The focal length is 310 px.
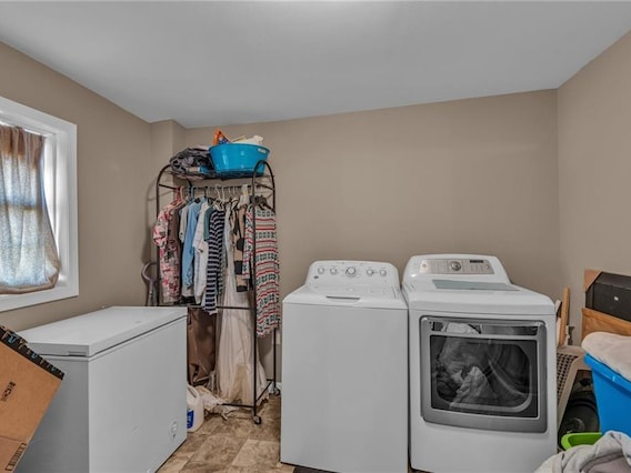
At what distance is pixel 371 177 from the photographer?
2.53 meters

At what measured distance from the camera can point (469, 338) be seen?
164 cm

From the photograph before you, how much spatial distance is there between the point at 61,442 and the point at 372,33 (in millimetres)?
2354

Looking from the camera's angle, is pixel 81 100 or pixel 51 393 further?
pixel 81 100

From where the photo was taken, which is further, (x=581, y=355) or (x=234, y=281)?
(x=234, y=281)

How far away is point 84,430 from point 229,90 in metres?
2.04

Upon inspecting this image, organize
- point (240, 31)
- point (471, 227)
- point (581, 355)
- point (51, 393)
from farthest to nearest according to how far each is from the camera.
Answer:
point (471, 227) > point (581, 355) > point (240, 31) > point (51, 393)

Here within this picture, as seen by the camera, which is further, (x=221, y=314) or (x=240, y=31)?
(x=221, y=314)

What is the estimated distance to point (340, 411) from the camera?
172 cm

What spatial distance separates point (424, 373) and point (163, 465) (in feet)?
5.09

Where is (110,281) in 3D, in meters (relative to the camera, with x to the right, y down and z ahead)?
(-1.49, 0.33, 2.25)

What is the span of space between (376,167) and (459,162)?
2.01 feet

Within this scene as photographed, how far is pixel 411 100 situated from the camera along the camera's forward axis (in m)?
2.37

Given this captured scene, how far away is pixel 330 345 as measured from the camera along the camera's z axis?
174cm

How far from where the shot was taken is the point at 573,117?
81.3 inches

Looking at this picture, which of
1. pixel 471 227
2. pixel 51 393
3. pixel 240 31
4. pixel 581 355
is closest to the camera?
pixel 51 393

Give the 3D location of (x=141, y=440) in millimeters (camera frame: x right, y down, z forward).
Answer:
(-893, 1046, 1596)

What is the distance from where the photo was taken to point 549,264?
7.44ft

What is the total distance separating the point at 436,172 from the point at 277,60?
140 cm

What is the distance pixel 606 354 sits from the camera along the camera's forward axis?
47.7 inches

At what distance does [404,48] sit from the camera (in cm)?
172

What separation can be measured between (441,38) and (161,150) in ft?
7.40

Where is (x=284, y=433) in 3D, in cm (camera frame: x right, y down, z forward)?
(-18, 113, 180)
